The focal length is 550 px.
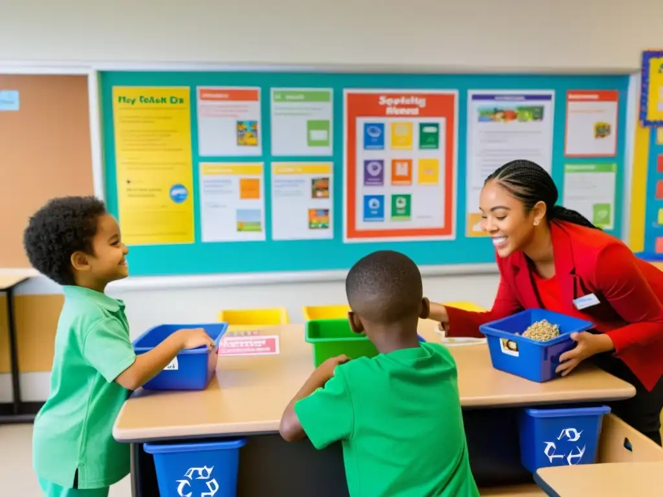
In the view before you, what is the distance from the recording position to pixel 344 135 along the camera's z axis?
10.9 feet

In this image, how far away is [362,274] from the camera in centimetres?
133

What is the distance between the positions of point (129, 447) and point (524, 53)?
3.08 meters

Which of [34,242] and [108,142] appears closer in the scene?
[34,242]

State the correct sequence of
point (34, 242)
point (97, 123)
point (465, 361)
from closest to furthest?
point (34, 242), point (465, 361), point (97, 123)

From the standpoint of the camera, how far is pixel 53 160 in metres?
3.19

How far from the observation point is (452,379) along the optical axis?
4.46 feet

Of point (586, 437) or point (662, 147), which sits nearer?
point (586, 437)

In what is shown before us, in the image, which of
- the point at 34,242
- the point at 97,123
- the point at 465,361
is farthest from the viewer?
the point at 97,123

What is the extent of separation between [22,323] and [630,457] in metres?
3.21

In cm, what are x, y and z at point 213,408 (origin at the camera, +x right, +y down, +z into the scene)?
(-32, 44, 151)

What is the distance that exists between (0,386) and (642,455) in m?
3.40

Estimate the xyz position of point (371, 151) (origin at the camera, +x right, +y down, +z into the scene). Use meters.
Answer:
(0.24, -0.59, 3.36)

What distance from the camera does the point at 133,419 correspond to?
4.73 feet

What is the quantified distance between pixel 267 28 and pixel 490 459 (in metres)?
2.54

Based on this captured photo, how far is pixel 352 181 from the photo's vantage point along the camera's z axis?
11.1 ft

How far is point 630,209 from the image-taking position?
141 inches

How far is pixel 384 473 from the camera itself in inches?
49.3

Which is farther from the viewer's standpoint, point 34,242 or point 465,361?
point 465,361

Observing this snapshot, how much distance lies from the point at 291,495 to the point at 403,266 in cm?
88

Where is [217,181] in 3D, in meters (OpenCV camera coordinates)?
(-0.67, -0.40, 3.27)

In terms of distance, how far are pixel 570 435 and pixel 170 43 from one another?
2.79m

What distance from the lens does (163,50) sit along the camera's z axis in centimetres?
312
